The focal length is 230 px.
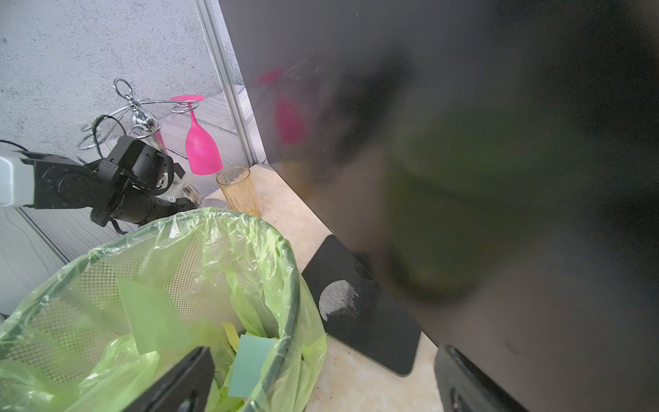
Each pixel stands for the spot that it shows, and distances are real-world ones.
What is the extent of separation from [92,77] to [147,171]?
0.323m

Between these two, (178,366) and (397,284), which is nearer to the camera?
(178,366)

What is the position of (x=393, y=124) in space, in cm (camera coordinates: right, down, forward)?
(4.7, -5.8, 15.9)

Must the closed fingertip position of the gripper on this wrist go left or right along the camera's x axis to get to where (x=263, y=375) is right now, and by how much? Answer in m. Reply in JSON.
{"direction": "left", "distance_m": 0.042}

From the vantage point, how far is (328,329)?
40.9cm

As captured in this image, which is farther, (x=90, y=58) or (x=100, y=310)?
(x=90, y=58)

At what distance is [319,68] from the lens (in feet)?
0.674

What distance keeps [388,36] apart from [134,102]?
1.699ft

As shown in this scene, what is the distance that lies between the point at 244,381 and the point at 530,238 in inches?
13.87

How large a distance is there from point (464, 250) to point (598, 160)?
7.8 cm

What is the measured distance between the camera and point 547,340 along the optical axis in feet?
0.387

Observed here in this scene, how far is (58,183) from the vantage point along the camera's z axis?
30.1 centimetres

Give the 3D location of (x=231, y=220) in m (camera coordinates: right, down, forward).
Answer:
(-0.105, 0.006, 0.257)

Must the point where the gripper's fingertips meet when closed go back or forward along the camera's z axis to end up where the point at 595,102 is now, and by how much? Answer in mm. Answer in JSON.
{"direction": "back", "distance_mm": 20}

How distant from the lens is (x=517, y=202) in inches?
4.24

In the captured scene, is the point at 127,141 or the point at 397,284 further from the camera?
the point at 127,141

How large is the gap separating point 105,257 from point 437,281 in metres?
0.318

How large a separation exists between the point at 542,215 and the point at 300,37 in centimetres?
22.3

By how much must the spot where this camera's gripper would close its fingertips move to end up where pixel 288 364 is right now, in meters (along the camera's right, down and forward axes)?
(-0.026, 0.045, 0.063)

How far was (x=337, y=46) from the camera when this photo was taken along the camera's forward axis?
6.86 inches

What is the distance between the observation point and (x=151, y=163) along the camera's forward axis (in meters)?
0.384

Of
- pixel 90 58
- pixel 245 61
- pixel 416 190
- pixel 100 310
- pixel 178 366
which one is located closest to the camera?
pixel 178 366

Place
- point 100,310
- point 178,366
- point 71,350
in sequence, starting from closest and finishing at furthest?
point 178,366 < point 71,350 < point 100,310

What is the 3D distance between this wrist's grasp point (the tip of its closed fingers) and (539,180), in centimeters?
11.0

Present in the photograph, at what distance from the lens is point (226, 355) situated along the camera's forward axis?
33.7 cm

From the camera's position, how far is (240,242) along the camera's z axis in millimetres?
261

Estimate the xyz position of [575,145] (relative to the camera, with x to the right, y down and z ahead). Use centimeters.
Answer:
(9.0, -2.4, 8.3)
